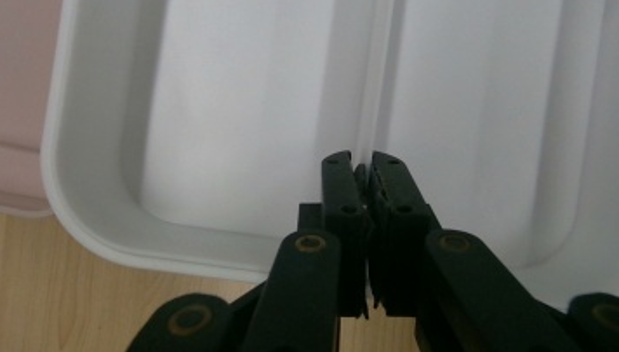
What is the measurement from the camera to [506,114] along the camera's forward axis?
184mm

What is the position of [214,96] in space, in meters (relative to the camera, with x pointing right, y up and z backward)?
(-0.046, 0.039, -0.186)

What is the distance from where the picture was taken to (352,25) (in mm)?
183

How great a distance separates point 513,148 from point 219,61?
0.500ft

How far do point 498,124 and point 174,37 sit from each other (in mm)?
166

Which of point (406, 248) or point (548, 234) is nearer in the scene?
point (406, 248)

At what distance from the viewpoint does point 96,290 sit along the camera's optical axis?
0.857ft

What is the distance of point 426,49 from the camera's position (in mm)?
184

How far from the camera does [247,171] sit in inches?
7.30

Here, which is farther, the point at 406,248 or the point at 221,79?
the point at 221,79

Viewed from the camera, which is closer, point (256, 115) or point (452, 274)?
point (452, 274)

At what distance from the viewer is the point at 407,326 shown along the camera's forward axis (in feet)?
0.814

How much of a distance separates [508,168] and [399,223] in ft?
0.434

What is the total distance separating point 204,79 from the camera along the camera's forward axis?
0.186 m

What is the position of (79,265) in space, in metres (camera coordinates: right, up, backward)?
(-0.156, -0.061, -0.261)

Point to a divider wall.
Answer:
(381, 58)

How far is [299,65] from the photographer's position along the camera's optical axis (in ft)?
0.609

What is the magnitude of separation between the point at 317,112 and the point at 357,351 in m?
0.163
